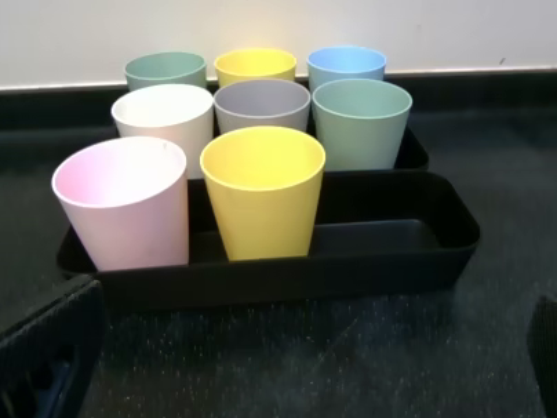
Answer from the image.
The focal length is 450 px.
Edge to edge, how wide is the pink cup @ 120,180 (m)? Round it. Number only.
0.07
